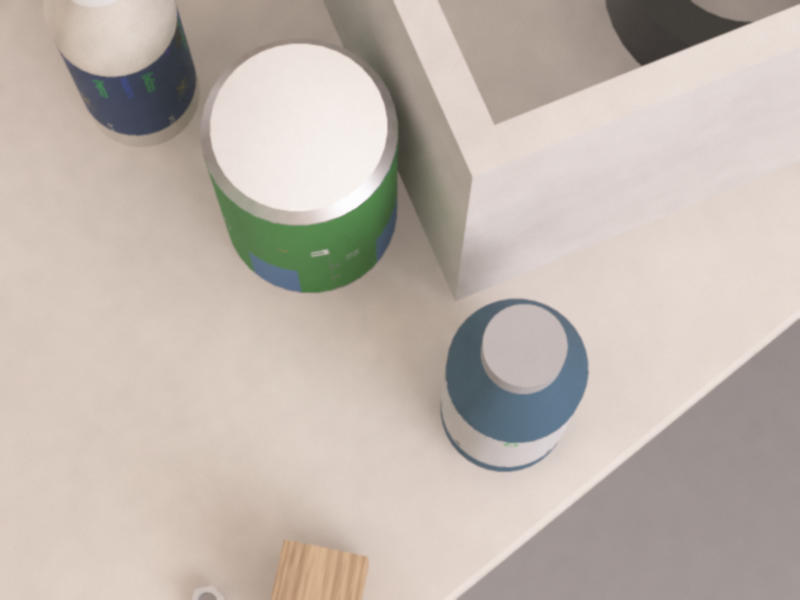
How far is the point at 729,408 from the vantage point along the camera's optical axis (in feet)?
5.516

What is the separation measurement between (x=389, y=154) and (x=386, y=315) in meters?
0.113

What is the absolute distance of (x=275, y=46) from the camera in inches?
25.88

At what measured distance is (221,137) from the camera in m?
0.648

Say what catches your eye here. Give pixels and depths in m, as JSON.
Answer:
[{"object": "bottle", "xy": [512, 384], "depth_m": 0.613}]

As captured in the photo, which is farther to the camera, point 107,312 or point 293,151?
point 107,312

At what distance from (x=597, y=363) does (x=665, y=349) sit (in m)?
0.030

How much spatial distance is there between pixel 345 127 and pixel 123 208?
14.8 centimetres

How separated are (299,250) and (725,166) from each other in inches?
7.09

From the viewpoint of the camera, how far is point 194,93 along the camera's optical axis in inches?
29.69

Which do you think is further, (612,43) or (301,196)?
(612,43)

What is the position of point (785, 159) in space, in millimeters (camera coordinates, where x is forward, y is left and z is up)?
(748, -165, 60)

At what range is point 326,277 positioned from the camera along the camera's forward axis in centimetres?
72.1

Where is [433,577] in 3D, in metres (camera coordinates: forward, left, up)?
(0.718, -0.014, -0.114)

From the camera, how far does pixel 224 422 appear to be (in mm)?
733

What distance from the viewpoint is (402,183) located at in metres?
0.759

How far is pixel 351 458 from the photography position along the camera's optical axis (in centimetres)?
73.0
